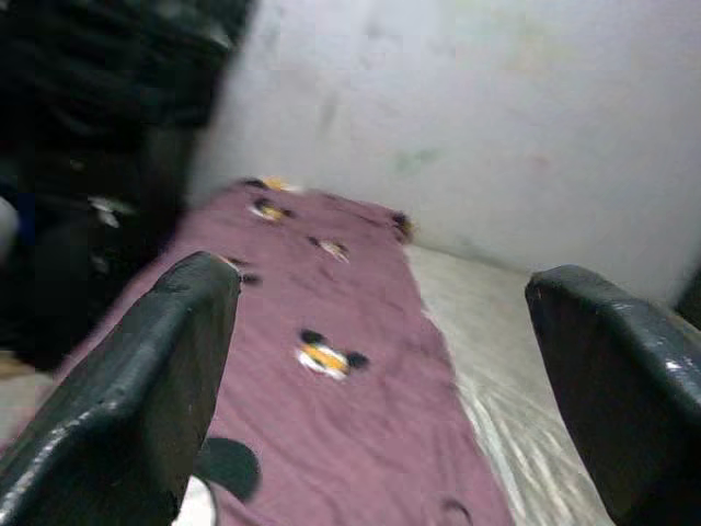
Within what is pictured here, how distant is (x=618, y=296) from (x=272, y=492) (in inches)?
19.89

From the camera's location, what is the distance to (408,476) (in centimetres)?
55.9

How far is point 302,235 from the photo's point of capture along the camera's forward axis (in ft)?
3.911

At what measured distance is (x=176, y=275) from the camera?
0.079 meters

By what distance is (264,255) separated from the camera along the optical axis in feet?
3.382

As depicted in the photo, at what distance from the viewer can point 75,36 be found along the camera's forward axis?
91.8cm

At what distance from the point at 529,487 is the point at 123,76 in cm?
106.9

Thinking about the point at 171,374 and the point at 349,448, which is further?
the point at 349,448

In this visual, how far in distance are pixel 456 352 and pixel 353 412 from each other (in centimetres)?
35.9

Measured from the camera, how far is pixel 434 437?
636 mm

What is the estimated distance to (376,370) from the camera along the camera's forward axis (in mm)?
758

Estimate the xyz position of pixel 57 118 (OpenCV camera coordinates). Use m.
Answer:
(-0.642, -0.309, 0.983)

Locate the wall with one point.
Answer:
(459, 119)

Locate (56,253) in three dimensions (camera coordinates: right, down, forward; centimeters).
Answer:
(-62.0, -1.2, 94.6)

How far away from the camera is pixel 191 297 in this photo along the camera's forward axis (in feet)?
0.241

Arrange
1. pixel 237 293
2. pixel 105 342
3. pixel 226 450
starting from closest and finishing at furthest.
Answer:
pixel 105 342
pixel 237 293
pixel 226 450

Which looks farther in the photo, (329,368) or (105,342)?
(329,368)

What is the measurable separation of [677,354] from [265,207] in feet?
4.094
